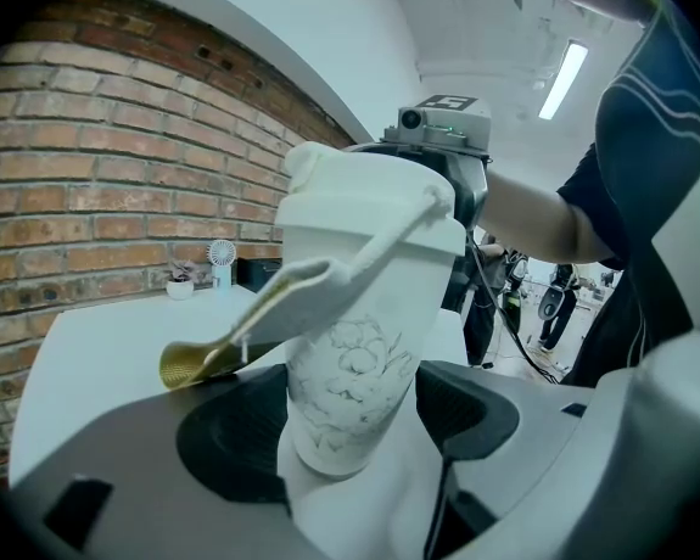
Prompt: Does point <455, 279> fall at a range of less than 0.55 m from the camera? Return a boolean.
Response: false

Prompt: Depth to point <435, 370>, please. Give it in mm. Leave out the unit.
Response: 69

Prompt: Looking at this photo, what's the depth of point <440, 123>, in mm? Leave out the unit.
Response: 131

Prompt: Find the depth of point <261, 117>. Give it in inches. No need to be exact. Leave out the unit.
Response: 16

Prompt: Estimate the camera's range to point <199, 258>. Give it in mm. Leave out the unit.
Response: 384

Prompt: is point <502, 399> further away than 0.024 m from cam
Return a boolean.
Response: true

